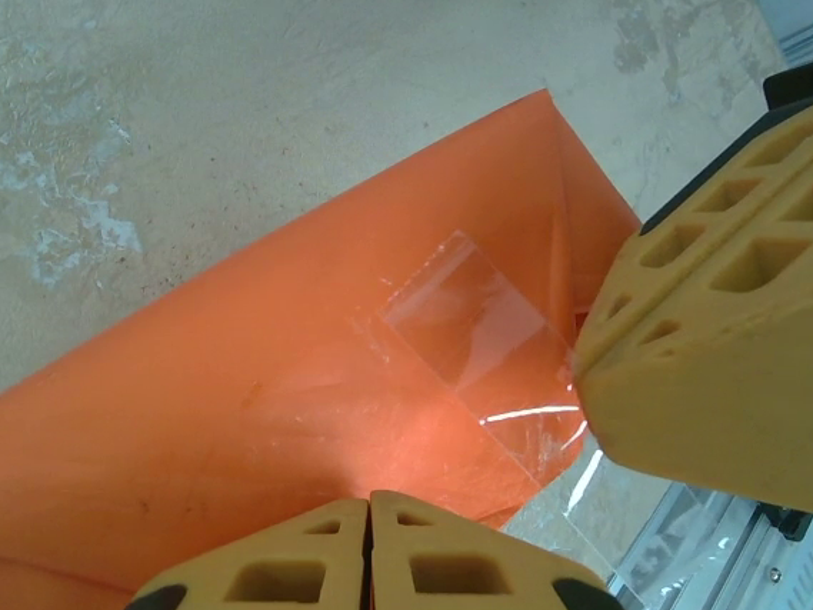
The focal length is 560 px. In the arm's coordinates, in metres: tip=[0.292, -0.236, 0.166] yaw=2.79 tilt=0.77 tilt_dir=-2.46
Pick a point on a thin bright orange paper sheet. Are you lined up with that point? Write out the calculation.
Thin bright orange paper sheet: at (380, 346)
Where the gripper would land if lowered vertically: (196, 458)
Offset right in the picture ≈ 0.001 m
Offset up in the picture ≈ 0.029 m
Picture right, in the arm's axes = (cos(yaw), sin(yaw)) = (cos(2.79), sin(2.79)) = (-0.939, 0.344)
Picture up, in the arm's axes = (-sin(yaw), cos(yaw)) = (-0.344, -0.939)
Move = offset right × picture right + offset up × picture up = 0.001 × (-0.939, 0.344) + 0.029 × (-0.344, -0.939) = (-0.011, -0.027) m
Target = tip + move = (0.292, -0.236) + (-0.011, -0.027) = (0.281, -0.263) m
Distance to move = √((-0.011)² + (-0.027)²) = 0.029 m
Lined up (within 0.02 m)? 0.029 ≥ 0.02, so no
